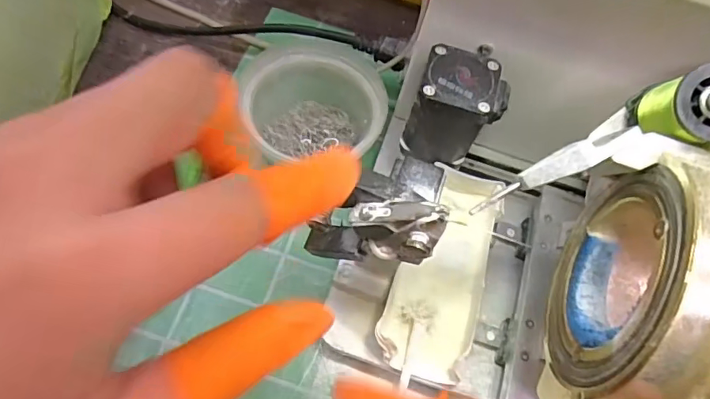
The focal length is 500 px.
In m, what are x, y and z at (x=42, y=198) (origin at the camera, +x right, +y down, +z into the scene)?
(-0.063, 0.000, 0.100)

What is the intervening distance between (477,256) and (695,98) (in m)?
0.168

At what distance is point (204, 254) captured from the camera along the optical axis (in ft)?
0.388

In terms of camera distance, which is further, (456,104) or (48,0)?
(48,0)

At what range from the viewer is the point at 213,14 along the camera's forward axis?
1.411 feet

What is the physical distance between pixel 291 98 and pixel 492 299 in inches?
8.07

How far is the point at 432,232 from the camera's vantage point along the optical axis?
0.656 feet

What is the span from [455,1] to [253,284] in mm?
208

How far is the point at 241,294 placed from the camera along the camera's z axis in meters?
0.318

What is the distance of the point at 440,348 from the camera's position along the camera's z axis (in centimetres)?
29.8

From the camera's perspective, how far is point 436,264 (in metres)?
0.327

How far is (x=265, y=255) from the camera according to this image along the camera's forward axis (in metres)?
0.330

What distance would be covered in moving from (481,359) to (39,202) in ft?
0.870

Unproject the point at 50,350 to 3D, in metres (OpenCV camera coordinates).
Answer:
(-0.062, 0.031, 0.099)

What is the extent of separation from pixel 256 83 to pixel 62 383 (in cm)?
26.9

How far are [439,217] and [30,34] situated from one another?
28.4cm

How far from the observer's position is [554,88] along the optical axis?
1.018 ft

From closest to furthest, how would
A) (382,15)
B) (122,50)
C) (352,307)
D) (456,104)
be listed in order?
(456,104) < (352,307) < (122,50) < (382,15)

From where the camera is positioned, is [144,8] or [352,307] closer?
[352,307]

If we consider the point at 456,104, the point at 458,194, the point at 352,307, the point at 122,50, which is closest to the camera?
the point at 456,104

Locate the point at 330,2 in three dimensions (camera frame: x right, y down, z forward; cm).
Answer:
(-2.2, -17.5, 45.1)

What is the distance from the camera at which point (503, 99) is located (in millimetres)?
280
